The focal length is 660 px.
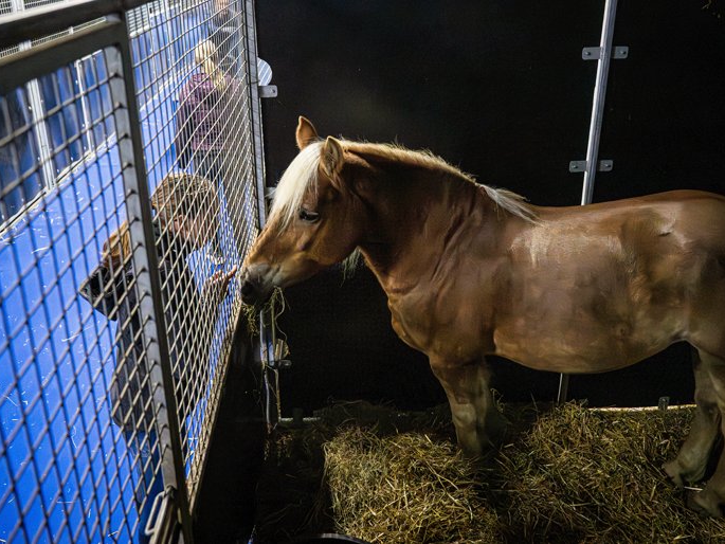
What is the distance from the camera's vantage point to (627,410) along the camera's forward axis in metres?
2.84

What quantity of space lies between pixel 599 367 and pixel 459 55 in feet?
3.84

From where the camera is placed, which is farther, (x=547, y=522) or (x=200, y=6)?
(x=547, y=522)

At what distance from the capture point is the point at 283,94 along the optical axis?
2.39 m

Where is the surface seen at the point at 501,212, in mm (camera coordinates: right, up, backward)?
(439, 190, -2100)

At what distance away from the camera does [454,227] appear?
82.7 inches

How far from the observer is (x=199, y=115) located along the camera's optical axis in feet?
5.87

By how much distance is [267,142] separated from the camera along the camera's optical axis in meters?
2.46

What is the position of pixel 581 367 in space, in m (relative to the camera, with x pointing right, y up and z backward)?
(0.69, -0.30, -2.11)

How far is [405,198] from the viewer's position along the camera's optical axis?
205cm

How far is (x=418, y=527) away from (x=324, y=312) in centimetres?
92

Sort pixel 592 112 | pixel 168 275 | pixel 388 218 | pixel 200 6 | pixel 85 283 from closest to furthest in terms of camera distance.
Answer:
pixel 85 283
pixel 168 275
pixel 200 6
pixel 388 218
pixel 592 112

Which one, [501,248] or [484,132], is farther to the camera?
[484,132]

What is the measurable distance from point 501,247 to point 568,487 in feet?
3.16

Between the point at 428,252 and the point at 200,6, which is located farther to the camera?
the point at 428,252

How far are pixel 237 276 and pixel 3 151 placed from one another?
3.77 meters

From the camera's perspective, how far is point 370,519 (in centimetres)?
225

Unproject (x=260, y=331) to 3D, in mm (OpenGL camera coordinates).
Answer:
(-406, -238, -2602)

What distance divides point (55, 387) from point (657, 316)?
265cm

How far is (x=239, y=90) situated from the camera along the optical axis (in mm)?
2263

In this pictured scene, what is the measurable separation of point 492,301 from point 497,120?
2.45 ft

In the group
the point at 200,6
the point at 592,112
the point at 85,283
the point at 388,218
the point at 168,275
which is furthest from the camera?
the point at 592,112

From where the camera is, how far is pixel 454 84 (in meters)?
2.38
